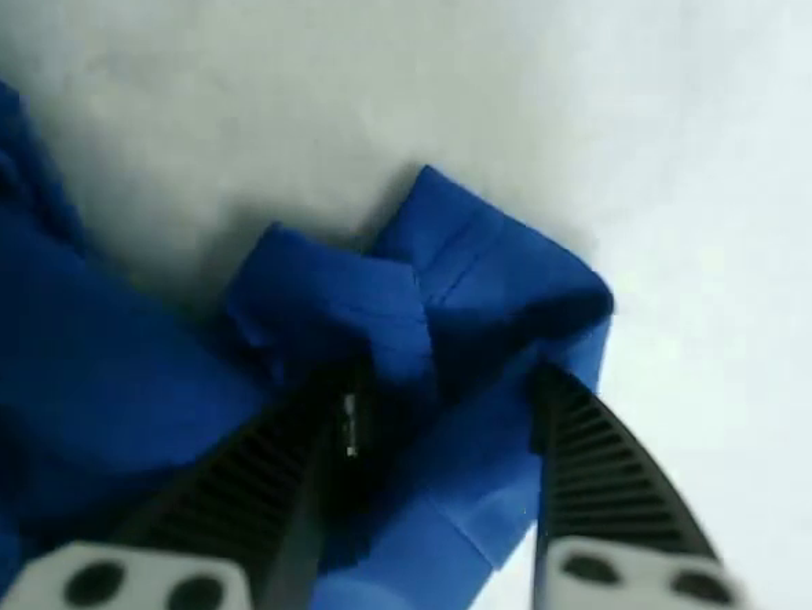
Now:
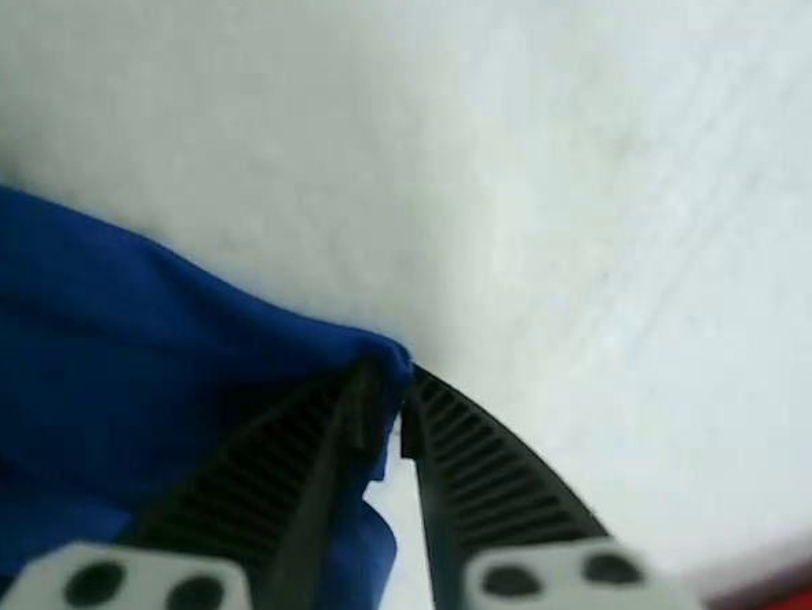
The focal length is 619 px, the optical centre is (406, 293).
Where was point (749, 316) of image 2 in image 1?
out of view
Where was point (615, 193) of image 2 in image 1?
out of view
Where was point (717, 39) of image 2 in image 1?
out of view
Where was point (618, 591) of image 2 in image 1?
on the gripper
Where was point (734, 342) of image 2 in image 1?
out of view
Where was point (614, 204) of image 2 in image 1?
out of view
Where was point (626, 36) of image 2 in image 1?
out of view
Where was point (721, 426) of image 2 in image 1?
out of view
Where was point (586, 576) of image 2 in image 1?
on the gripper
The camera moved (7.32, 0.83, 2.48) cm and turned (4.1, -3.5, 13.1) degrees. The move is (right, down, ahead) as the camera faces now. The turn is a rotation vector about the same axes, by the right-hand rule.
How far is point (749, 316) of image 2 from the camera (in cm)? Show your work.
Match in image 1: out of view, so can't triangulate
Depth ≈ 12.9 cm
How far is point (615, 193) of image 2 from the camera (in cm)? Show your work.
Match in image 1: out of view, so can't triangulate
Depth ≈ 11.4 cm
